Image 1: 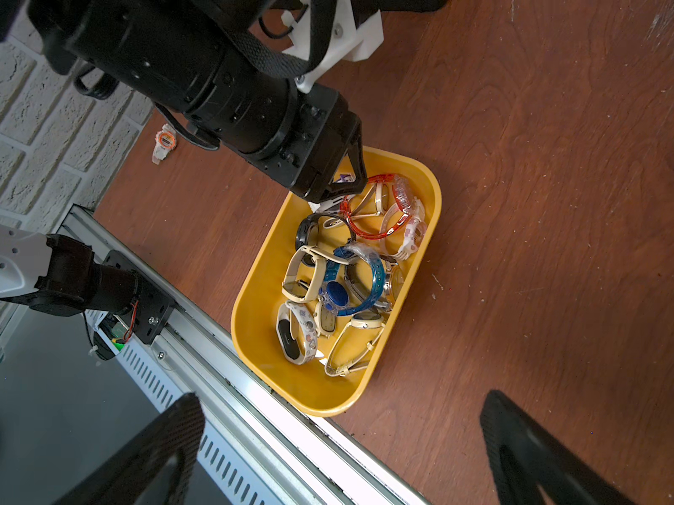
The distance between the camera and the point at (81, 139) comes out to 59.1 centimetres.
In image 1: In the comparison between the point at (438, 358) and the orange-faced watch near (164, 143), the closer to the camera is the point at (438, 358).
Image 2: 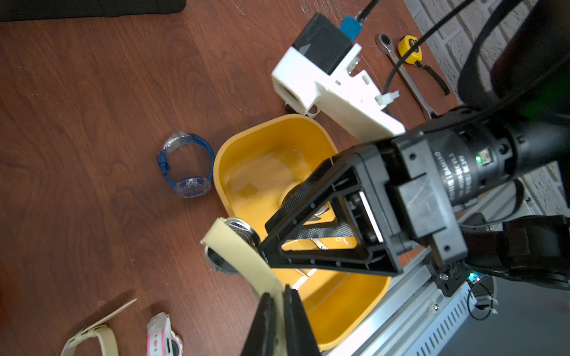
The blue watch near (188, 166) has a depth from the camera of 26.9 centimetres.
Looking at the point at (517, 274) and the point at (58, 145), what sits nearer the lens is the point at (58, 145).
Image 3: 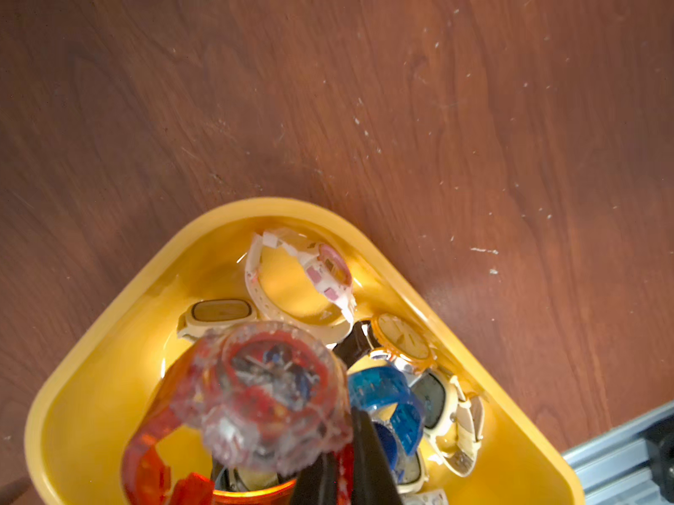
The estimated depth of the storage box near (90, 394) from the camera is 14.0 centimetres.
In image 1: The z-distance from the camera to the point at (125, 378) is 41.7 centimetres.
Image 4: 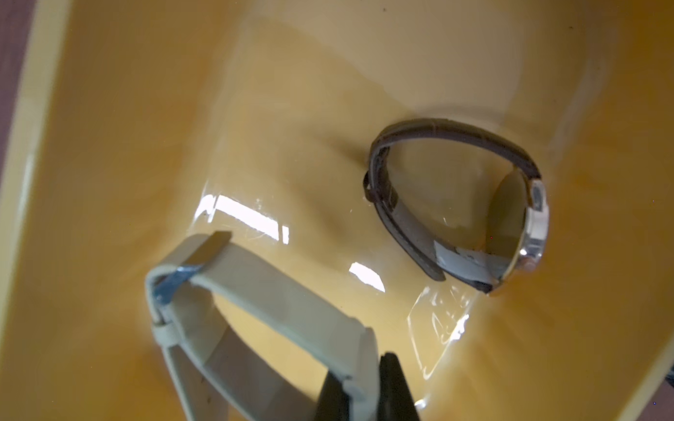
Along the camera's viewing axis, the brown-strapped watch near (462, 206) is 13.7 centimetres out.
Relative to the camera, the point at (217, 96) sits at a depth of 12.2 centimetres.
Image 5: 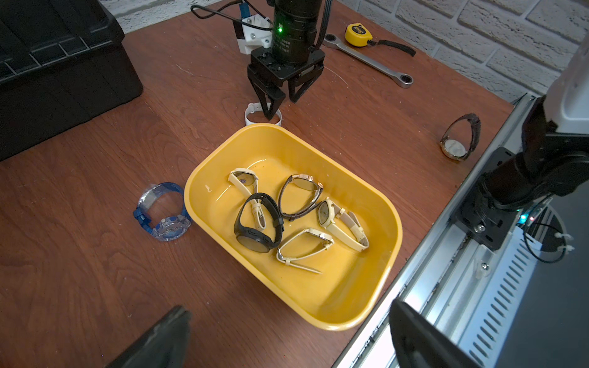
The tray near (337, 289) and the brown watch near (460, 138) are 36.5 centimetres apart.
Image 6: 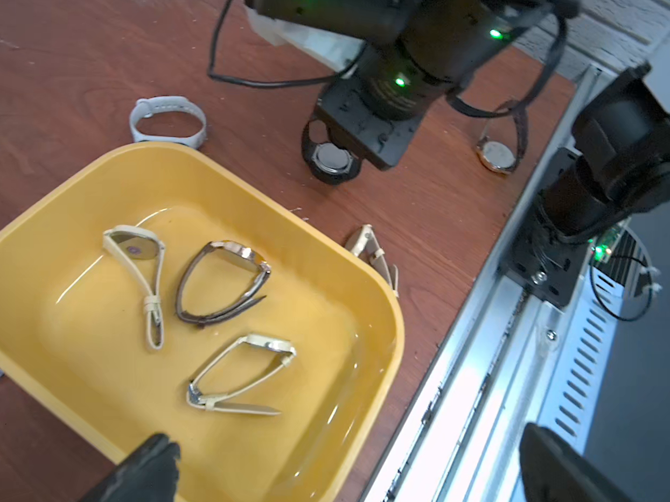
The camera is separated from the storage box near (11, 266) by 23.1 centimetres.
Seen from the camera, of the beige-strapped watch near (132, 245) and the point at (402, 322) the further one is the beige-strapped watch near (132, 245).
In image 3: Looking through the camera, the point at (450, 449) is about 17.9 centimetres away.
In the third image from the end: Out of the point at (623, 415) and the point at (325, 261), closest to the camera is the point at (623, 415).
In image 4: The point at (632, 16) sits 10.6 centimetres from the camera.
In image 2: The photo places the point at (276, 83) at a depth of 14.6 centimetres.
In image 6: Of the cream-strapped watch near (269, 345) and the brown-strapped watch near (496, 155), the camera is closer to the cream-strapped watch.
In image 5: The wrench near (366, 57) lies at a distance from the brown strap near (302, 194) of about 37.2 centimetres.
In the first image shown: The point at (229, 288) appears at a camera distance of 39.5 centimetres.
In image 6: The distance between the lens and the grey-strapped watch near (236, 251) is 28.3 centimetres.
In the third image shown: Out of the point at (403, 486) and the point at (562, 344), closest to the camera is the point at (403, 486).
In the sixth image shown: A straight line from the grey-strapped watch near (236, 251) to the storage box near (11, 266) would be 13.2 centimetres long.
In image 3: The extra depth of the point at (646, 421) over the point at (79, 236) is 5.3 centimetres.
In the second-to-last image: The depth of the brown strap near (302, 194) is 31.9 centimetres.
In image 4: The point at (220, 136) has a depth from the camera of 12.6 centimetres.
